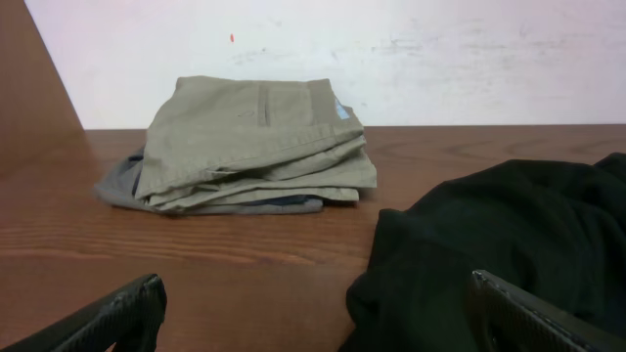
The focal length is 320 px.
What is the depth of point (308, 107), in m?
0.473
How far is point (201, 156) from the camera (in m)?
0.360
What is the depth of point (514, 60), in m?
0.538
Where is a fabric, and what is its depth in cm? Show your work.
Pixel: (252, 141)
Edge pixels: (146, 147), (362, 133)
Size in the image = √((362 - 146)² + (147 - 133)²) = 216 px
Actual size ≈ 25.7 cm
Depth = focal length × actual size / size in the image = 320 × 25.7 / 216 = 38.1 cm
